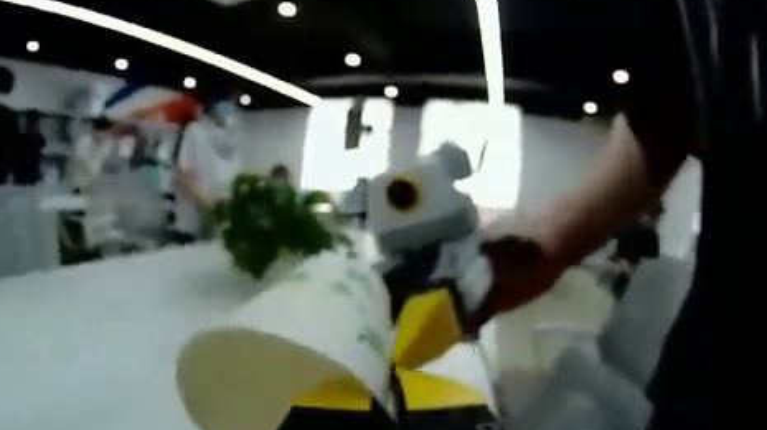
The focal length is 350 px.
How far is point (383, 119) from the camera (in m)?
5.46
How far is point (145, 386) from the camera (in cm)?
38.8
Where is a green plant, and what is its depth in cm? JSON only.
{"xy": [268, 221], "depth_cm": 78.7}
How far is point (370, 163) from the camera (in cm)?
546.6
